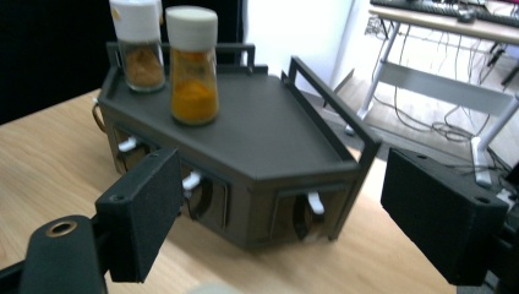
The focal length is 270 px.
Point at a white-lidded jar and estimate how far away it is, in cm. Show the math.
Position in the image: (136, 14)
Endpoints: (119, 46), (160, 44)
Size in the image = √((160 - 119)² + (46 - 44)²) = 41 px
Actual size ≈ 5.8 cm
Depth = focal length × actual size / size in the image = 270 × 5.8 / 41 = 38.2 cm
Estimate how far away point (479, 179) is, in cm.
143.0
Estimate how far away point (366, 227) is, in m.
0.371
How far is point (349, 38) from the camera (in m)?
2.018
